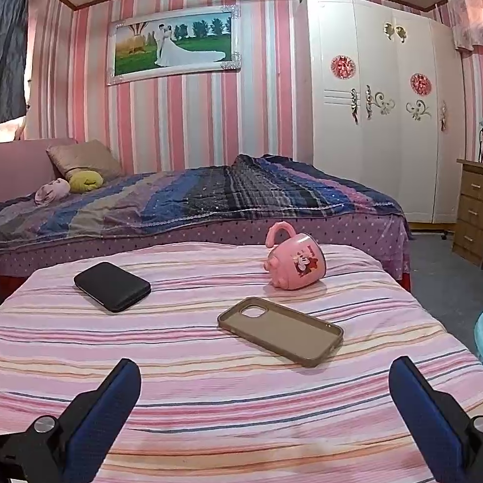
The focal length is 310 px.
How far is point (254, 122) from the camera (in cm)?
266.8
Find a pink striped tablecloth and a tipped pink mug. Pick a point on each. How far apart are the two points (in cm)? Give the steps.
Pink striped tablecloth: at (214, 406), depth ≈ 25.8 cm
Tipped pink mug: at (296, 262), depth ≈ 43.9 cm
Gap across the image ≈ 16.7 cm
Depth gap = 43.9 - 25.8 = 18.1 cm
Distance = √(gap across the image² + depth gap²) = √(16.7² + 18.1²) = 24.6 cm
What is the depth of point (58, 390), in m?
0.26
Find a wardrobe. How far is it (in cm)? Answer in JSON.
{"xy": [381, 111], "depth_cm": 214.5}
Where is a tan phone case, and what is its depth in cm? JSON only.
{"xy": [280, 330], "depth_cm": 36.7}
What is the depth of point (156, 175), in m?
2.19
